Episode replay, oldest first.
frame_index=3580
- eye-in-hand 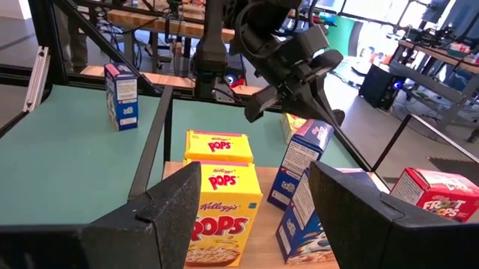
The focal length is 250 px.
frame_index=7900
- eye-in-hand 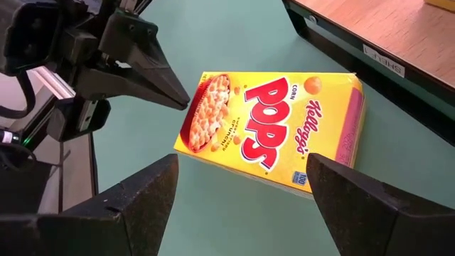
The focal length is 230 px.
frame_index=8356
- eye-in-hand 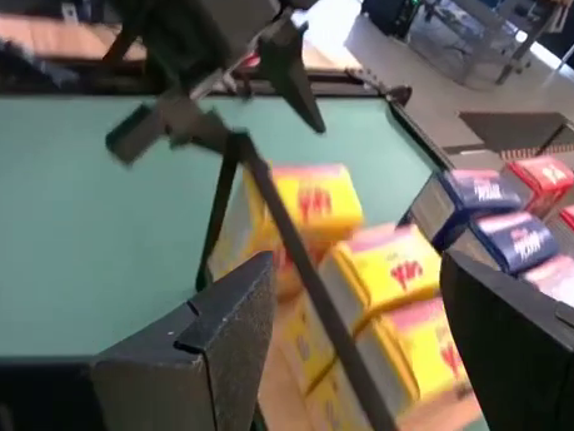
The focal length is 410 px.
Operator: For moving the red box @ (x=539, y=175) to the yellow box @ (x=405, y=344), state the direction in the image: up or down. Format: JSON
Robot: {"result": "down"}
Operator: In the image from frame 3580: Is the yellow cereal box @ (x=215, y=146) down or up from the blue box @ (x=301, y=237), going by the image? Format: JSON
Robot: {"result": "up"}
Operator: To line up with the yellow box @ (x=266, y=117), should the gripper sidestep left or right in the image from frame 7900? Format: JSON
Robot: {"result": "right"}
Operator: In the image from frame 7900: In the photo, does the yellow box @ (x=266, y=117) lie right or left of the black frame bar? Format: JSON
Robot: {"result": "left"}
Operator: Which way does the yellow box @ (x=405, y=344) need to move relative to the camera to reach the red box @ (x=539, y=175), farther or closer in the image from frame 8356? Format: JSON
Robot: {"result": "farther"}
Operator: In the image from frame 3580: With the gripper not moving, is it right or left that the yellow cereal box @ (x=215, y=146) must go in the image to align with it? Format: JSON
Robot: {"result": "right"}
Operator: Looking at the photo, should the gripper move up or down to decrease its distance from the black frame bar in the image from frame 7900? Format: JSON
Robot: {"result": "up"}
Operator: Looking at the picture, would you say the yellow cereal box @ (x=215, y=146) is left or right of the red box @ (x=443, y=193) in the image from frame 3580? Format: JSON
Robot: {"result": "left"}
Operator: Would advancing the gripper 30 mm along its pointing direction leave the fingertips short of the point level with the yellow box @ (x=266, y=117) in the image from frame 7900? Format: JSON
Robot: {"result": true}
